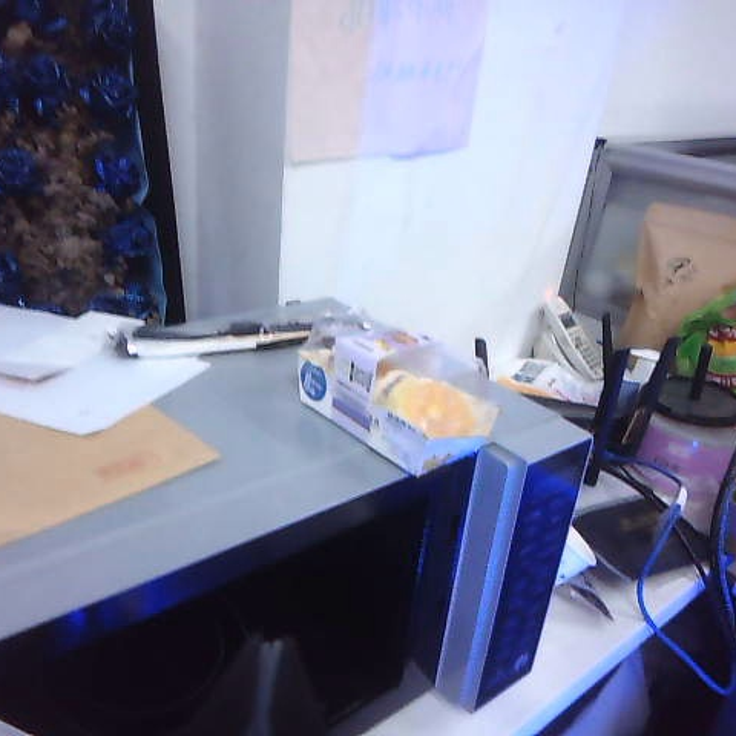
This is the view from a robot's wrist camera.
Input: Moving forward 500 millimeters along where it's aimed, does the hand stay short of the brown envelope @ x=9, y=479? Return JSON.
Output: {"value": false}
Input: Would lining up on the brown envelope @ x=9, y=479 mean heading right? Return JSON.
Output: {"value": false}
